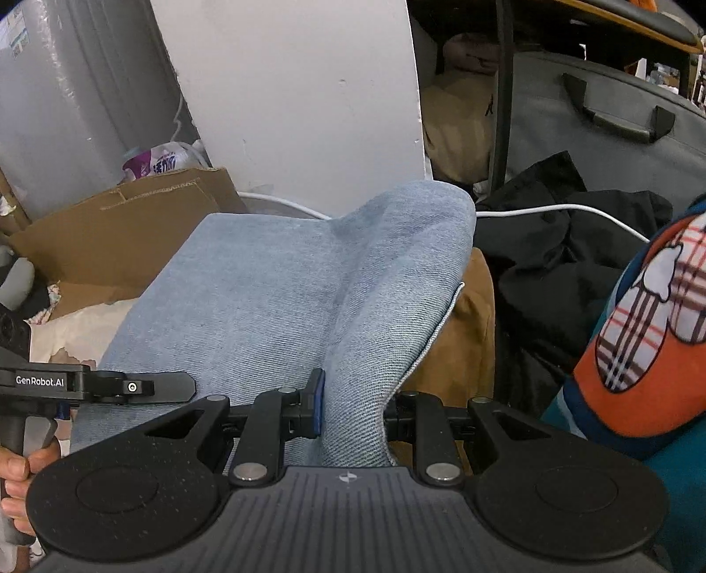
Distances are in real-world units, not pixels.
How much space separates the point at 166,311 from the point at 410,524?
180mm

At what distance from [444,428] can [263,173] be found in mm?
343

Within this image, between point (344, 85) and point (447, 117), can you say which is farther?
point (447, 117)

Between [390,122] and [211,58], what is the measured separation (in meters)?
0.19

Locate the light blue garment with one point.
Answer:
[283,281]

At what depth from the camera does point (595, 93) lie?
0.959 ft

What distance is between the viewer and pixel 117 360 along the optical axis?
0.16 meters

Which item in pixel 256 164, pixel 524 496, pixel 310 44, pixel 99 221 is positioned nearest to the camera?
pixel 524 496

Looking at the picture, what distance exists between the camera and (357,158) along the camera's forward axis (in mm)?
318

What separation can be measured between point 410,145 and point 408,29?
12.1 cm

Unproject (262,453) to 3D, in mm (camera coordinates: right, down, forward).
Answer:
(-19, 32, 63)

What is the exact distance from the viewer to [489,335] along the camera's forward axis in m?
0.26

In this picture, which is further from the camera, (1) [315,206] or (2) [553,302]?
(1) [315,206]

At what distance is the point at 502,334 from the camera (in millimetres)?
318

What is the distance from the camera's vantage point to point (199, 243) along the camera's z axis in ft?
0.68

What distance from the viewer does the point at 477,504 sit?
0.05m

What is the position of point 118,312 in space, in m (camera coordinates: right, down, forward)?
(-0.461, 0.020, 0.532)

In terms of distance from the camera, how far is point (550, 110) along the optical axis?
0.35m
